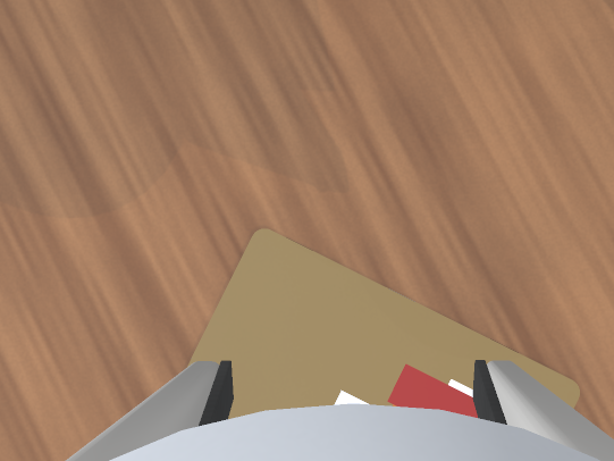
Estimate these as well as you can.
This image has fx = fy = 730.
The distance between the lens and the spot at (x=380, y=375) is 17.0 cm.
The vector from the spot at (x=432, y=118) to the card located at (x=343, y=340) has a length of 5.7 cm.
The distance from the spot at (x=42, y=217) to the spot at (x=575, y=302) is 13.1 cm.
